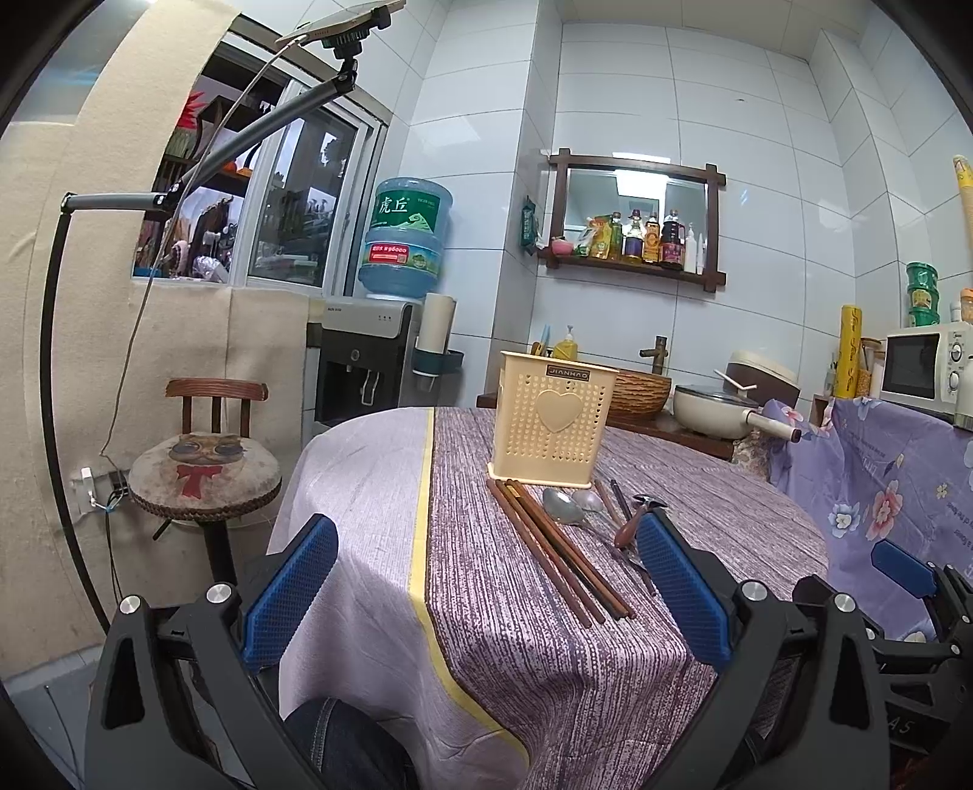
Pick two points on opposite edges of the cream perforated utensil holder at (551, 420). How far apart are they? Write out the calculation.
Physical span ≈ 13.4 cm
Opposite edges: (496, 414), (603, 430)
Span in pixels = √((603 - 496)² + (430 - 414)²) = 108 px
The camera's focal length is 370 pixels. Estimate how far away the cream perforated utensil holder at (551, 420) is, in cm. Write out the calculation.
Depth = focal length · physical span / span in pixels = 370 · 13.4 / 108 = 45.9 cm
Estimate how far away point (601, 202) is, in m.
1.357
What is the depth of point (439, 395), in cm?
126.6
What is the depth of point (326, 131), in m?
0.938
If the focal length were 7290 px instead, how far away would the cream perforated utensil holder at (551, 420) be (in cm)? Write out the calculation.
Depth = focal length · physical span / span in pixels = 7290 · 13.4 / 108 = 904.5 cm
